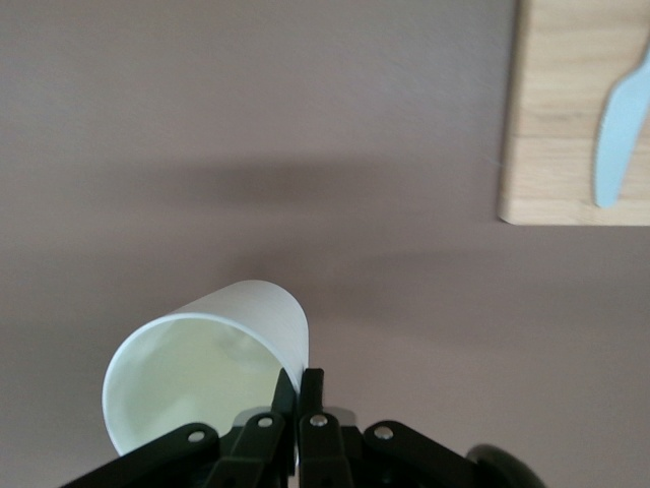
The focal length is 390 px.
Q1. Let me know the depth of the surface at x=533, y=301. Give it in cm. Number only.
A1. 28.0

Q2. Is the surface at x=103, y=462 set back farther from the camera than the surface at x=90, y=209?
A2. Yes.

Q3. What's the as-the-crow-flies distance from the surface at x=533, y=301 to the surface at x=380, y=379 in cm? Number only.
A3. 12.8

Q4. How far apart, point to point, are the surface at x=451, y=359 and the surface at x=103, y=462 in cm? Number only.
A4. 32.2

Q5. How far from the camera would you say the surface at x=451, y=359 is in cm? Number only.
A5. 29.8

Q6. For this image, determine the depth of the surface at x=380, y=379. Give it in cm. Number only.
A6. 30.7

